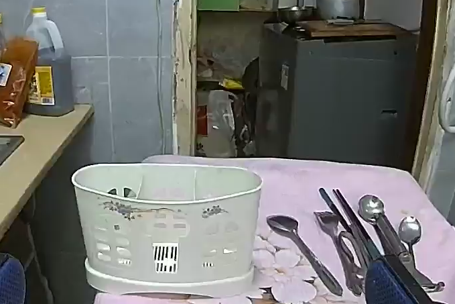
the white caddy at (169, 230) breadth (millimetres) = 174
